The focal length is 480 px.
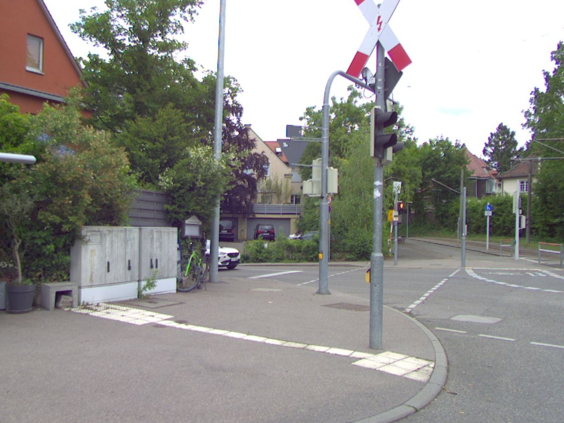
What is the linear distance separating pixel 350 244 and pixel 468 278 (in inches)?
426

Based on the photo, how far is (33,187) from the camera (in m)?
7.49

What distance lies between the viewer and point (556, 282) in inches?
611

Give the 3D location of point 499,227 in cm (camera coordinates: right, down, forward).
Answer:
(2335, 177, 5766)

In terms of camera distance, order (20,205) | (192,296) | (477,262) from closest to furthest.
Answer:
(20,205) < (192,296) < (477,262)

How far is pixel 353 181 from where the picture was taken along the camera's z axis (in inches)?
1099

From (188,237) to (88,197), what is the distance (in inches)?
162

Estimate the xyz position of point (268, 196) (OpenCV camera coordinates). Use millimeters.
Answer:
(-1536, -1485, 50179)

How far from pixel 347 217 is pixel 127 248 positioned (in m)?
19.5

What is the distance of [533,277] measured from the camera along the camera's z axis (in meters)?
16.9

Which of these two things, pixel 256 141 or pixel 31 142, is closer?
pixel 31 142

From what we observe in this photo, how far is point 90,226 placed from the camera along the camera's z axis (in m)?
8.16

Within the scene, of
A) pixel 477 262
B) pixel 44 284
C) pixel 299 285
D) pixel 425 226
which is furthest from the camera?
pixel 425 226

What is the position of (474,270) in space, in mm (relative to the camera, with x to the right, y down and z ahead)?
(7072, 2172, 19513)

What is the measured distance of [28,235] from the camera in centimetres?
761

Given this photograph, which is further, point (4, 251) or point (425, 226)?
point (425, 226)

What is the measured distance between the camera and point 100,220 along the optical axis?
8943 mm

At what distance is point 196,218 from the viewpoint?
38.8 ft

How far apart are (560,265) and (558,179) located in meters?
22.3

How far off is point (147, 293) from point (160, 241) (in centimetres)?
111

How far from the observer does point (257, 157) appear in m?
44.8

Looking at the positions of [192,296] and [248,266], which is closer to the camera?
[192,296]

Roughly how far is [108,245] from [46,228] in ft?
3.79
